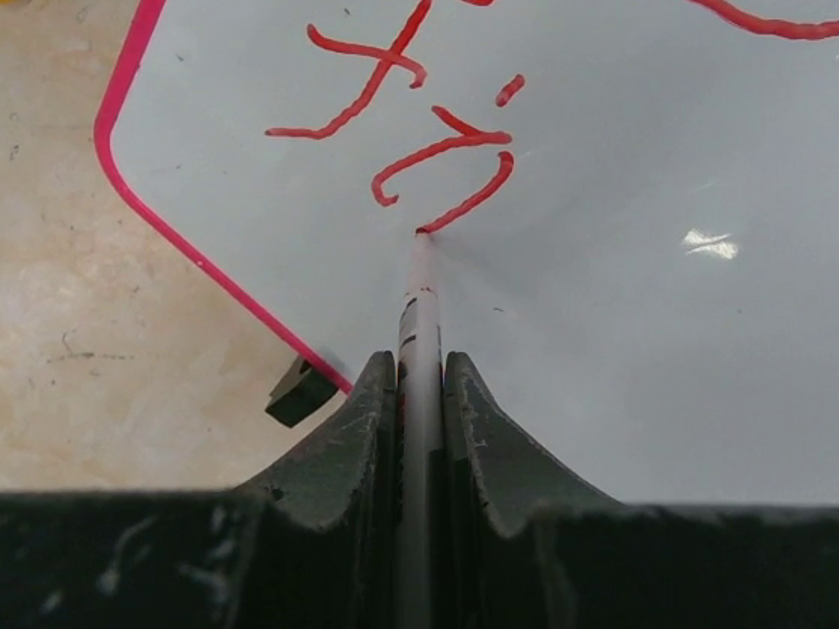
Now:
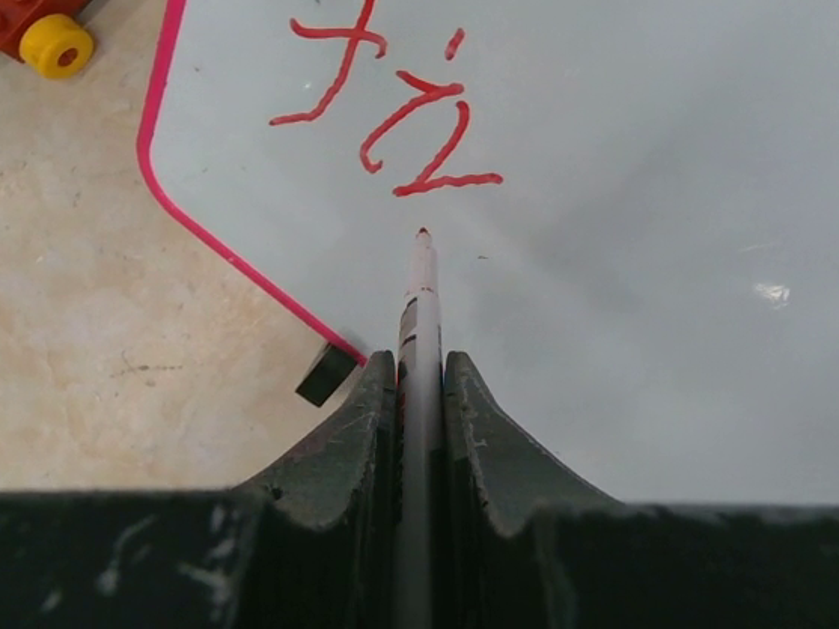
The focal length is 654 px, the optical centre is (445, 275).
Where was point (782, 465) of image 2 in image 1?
hidden
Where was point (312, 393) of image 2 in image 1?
[284, 413]
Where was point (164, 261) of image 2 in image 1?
[118, 235]
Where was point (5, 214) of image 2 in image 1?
out of view
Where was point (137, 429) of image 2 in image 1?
[75, 421]
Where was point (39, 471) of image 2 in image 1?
out of view
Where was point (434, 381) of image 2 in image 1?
on the gripper
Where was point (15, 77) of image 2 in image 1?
out of view
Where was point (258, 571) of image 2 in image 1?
on the gripper
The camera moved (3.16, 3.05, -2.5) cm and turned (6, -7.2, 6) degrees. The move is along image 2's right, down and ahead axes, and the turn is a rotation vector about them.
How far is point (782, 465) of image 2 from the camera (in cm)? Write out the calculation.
Match in image 1: hidden, so can't triangulate
Depth: about 21.5 cm
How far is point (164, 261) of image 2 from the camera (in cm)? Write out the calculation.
Match in image 1: (118, 235)
Lens distortion: small
Corrected for the turn = (118, 235) rotated by (-6, 7.2, -6) degrees = (216, 332)
Shift in y = 332 - 261 = 71 px
Pixels from centre = 332 - 275 = 57 px
Depth = (focal length * move down - pixels from centre * move ahead) / shift = (654 * 3.05 - 57 * (-2.5)) / 71 = (1994.7 - (-142.5)) / 71 = 2137.2 / 71 = 30.1 cm
